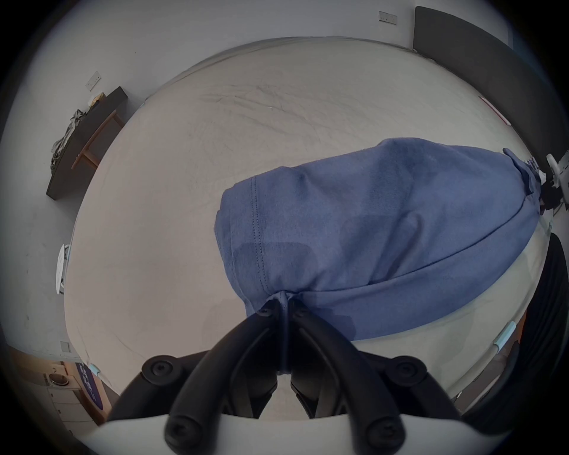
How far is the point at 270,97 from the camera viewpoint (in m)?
0.23

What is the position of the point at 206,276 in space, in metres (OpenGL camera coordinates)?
(-0.068, -0.042, -0.132)

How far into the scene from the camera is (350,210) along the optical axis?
109mm

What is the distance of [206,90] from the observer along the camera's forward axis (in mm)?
311

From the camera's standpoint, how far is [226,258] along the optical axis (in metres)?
0.12

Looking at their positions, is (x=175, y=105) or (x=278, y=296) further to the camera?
(x=175, y=105)

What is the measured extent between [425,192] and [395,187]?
1.49 inches

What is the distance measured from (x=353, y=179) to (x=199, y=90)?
508 mm

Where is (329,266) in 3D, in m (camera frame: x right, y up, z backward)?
(0.029, -0.025, -0.103)

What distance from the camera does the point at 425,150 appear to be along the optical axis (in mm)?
116

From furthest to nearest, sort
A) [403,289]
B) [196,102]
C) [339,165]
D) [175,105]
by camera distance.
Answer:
[175,105], [196,102], [339,165], [403,289]

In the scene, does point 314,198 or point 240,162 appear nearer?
point 314,198

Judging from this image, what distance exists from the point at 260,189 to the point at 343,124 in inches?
5.57

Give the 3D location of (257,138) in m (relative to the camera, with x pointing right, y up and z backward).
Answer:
(-0.033, 0.109, -0.184)

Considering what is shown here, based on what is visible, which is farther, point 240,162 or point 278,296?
point 240,162

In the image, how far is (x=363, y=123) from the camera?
0.562ft

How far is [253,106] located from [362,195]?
9.00 inches

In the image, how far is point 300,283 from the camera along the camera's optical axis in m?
0.11

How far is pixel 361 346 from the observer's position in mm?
102

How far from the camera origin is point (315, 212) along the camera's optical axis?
0.11m

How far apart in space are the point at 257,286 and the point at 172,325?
0.339ft

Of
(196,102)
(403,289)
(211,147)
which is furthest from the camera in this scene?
(196,102)

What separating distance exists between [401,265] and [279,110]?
0.24 m
